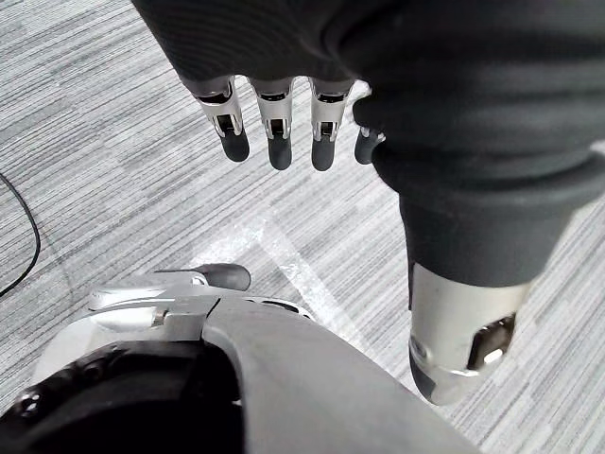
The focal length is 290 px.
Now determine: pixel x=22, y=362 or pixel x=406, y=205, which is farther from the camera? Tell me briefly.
Pixel x=22, y=362.
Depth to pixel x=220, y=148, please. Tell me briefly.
That's 57.0 cm.
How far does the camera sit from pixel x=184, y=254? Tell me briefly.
It's about 53.7 cm away.
